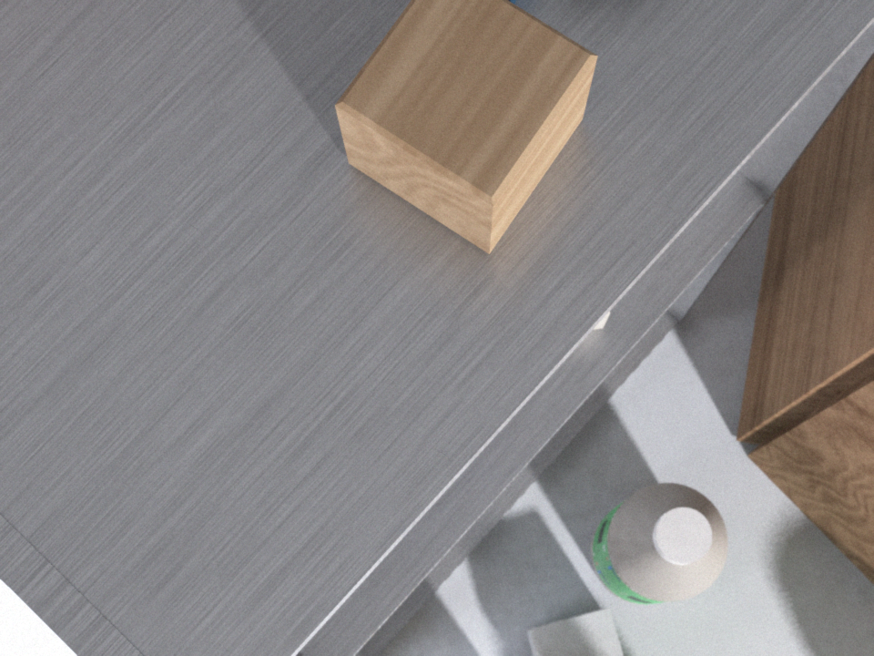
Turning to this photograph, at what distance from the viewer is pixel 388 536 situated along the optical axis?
363 mm

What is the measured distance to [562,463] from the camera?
0.94 metres

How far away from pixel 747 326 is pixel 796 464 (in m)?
0.13

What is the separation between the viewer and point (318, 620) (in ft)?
1.18

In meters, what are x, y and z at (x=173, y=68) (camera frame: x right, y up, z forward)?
(-0.074, 0.073, 0.391)

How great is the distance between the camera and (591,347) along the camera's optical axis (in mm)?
656

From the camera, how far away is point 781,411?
2.643 feet

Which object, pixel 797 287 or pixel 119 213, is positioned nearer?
pixel 119 213

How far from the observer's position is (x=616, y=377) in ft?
3.07

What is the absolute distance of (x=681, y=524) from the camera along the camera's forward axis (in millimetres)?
749

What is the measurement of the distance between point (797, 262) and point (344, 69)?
0.51 meters

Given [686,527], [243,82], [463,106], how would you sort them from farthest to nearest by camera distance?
[686,527], [243,82], [463,106]

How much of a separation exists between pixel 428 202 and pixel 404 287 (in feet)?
0.08

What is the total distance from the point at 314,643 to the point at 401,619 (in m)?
0.28

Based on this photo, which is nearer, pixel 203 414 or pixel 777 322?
pixel 203 414

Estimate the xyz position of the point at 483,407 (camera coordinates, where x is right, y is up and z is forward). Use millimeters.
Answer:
(12, -21, 369)

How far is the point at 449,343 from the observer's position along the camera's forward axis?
37.3 cm

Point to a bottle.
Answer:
(660, 545)
